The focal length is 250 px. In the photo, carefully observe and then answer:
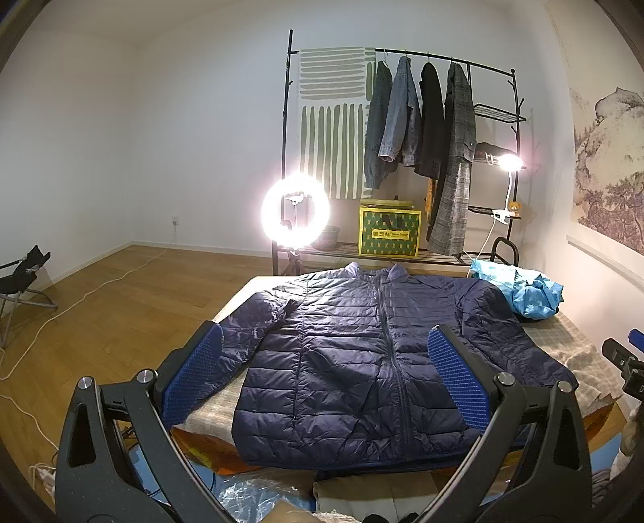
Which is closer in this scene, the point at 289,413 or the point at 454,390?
the point at 454,390

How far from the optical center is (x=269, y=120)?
163.2 cm

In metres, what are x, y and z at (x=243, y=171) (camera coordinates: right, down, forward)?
(-0.621, -0.652, 1.797)

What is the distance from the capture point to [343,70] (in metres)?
1.110

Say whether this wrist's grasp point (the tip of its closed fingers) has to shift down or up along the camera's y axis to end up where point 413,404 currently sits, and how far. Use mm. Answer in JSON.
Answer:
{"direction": "down", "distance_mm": 209}

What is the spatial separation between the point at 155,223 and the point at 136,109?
1359 mm

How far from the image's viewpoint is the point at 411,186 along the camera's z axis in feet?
4.644

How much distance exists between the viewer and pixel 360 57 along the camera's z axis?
1061mm

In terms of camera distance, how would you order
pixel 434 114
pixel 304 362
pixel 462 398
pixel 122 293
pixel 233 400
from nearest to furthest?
pixel 462 398
pixel 233 400
pixel 304 362
pixel 434 114
pixel 122 293

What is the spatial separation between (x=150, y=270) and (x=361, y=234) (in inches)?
65.23

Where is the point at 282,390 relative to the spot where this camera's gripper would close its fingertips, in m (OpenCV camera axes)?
(-0.073, 0.215, 0.274)

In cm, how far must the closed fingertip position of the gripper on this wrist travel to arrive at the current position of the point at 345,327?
47.6

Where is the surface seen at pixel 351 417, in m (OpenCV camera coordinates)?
(0.047, 0.267, 0.344)

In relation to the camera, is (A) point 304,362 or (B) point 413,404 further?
(A) point 304,362

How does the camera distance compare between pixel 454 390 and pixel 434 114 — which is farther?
pixel 434 114

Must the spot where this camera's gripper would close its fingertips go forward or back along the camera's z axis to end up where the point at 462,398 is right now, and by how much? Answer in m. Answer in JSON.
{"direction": "back", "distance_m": 0.054}

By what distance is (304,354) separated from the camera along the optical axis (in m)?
0.500

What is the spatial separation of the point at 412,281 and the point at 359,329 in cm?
34.5

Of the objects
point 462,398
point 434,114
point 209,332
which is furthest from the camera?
point 434,114

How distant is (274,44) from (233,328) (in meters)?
2.033

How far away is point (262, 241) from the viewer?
1959 millimetres

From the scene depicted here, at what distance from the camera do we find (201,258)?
192.8 cm

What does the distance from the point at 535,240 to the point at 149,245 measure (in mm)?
3603

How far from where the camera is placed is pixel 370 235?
1.325 meters

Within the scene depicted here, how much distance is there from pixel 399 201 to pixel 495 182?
83.3 centimetres

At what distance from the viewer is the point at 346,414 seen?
1.154 feet

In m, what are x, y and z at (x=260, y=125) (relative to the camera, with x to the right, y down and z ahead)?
(-0.470, -0.984, 1.654)
